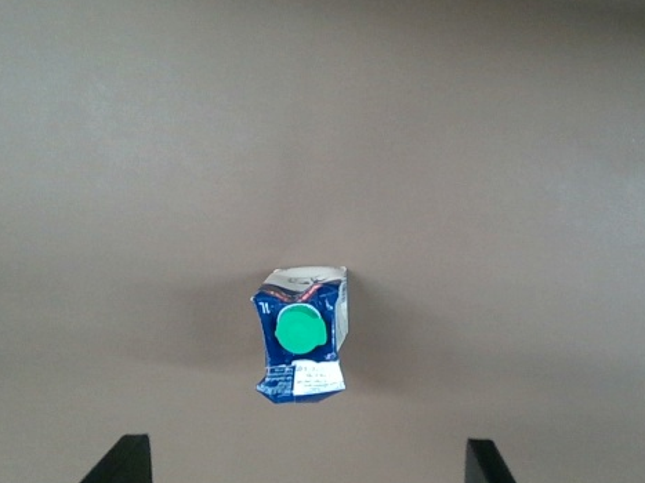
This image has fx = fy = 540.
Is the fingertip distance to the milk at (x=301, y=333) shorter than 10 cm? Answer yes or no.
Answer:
No.
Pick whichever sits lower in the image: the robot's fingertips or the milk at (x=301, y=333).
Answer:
The robot's fingertips.
